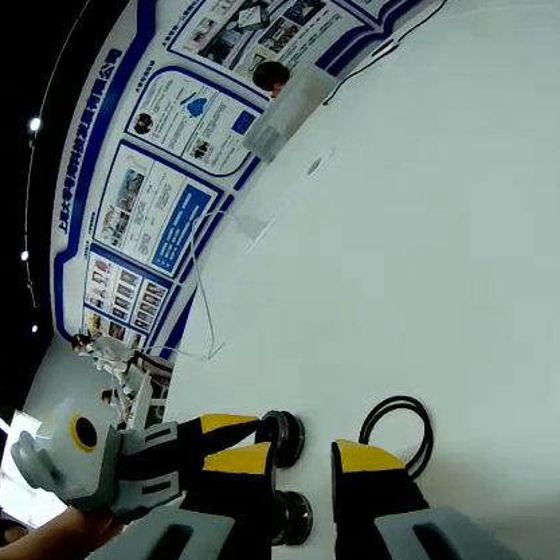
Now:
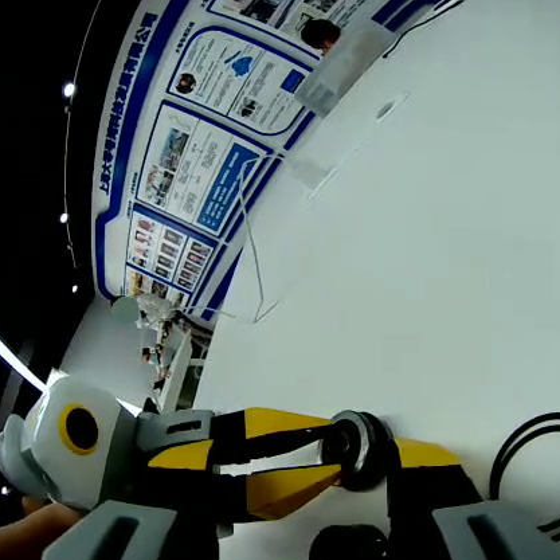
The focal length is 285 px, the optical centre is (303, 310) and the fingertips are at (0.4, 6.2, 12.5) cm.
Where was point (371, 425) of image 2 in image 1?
[286, 419]
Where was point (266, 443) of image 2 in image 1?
[217, 439]
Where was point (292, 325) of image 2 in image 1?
[238, 358]
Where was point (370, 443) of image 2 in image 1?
[285, 430]
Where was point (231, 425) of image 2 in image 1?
[191, 427]
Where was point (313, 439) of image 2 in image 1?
[249, 432]
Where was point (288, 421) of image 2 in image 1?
[230, 420]
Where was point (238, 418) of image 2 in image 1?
[196, 422]
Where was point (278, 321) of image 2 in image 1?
[228, 357]
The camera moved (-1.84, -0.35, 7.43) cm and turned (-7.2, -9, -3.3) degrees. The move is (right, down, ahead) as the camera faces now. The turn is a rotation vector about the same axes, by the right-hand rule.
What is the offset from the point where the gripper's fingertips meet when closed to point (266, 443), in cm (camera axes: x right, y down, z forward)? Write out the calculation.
Same point in image 1: (217, 439)
Lens distortion: too large to triangulate
Depth ≈ 14.4 cm
Right of the camera ≈ -2.1 cm
Down from the camera ≈ 7.4 cm
From the fingertips = (right, down, depth) - fingertips = (-2.1, 7.4, 14.4) - (0.4, 6.2, 12.5) = (-2.5, 1.2, 1.9) cm
Between the fingers? no
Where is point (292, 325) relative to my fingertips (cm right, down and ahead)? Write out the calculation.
Same point in image 1: (238, 358)
Lens distortion: too large to triangulate
Depth ≈ 31.5 cm
Right of the camera = (x - centre x) × depth / focal length = (292 - 303) × 31.5 / 285 = -1.2 cm
Down from the camera = (y - centre y) × depth / focal length = (325 - 310) × 31.5 / 285 = 1.7 cm
From the fingertips = (right, down, depth) - fingertips = (-1.2, 1.7, 31.5) - (0.4, 6.2, 12.5) = (-1.6, -4.5, 19.0) cm
Between the fingers? no
